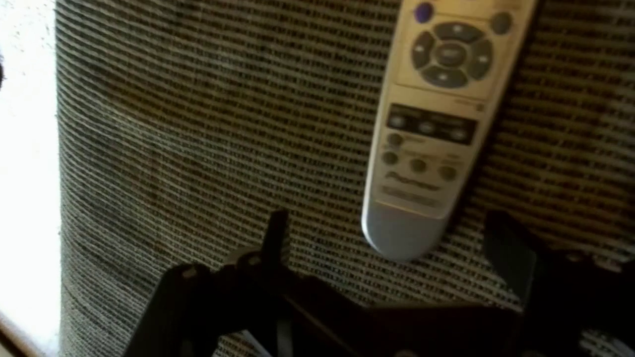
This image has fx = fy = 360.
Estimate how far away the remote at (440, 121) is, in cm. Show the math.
Real size ≈ 4.3 cm
Edge pixels: (380, 101), (485, 136)
Apparent size = sqrt((485 - 380)^2 + (136 - 101)^2) = 111 px
Distance = focal length * real size / apparent size = 360 * 4.3 / 111 = 13.9 cm
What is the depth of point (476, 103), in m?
0.14
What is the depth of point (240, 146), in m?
0.19
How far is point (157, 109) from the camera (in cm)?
20.7
